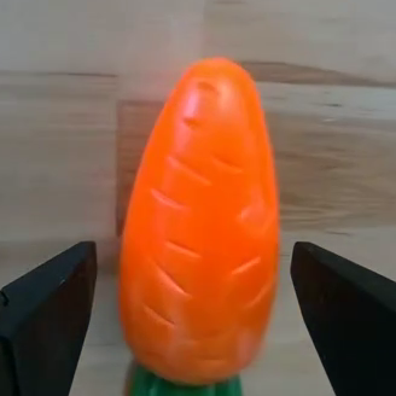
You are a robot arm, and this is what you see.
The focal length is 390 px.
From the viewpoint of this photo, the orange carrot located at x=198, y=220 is 8 cm away.
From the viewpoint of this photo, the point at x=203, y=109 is 8 cm away.
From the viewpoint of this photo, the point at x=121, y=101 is 9 cm away.
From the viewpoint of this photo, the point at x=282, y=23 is 10 cm away.
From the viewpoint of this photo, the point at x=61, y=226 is 10 cm away.
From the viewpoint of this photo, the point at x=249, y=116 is 8 cm away.
